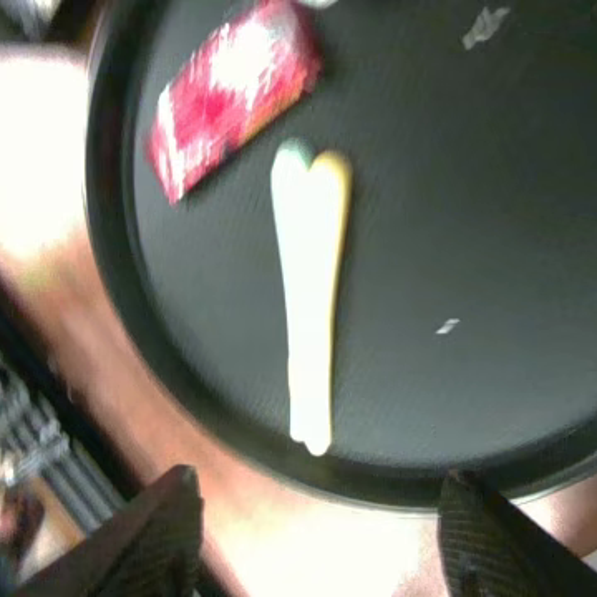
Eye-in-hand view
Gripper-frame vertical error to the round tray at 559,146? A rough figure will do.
up: 3 centimetres
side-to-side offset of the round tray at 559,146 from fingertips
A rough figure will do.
right: 12 centimetres
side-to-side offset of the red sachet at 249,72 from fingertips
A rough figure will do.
left: 4 centimetres
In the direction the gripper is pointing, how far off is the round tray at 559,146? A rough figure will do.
20 centimetres
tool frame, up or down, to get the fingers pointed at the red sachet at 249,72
up
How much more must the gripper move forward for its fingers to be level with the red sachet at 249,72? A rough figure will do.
25 centimetres
